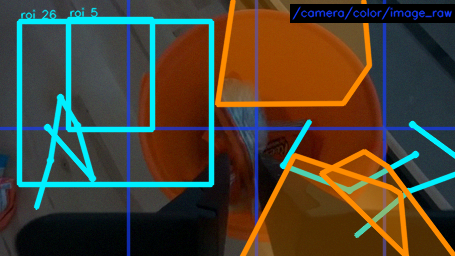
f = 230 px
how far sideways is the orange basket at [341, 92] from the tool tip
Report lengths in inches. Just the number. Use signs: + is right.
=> 2.8
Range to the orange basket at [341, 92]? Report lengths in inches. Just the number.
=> 6.3
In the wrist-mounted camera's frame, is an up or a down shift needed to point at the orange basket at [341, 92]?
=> up
